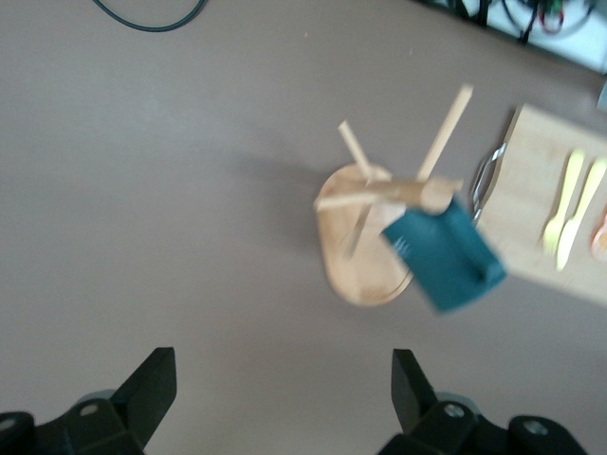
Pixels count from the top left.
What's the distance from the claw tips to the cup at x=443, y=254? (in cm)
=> 20.5
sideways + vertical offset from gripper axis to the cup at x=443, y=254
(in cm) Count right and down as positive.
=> 12.9, -2.9
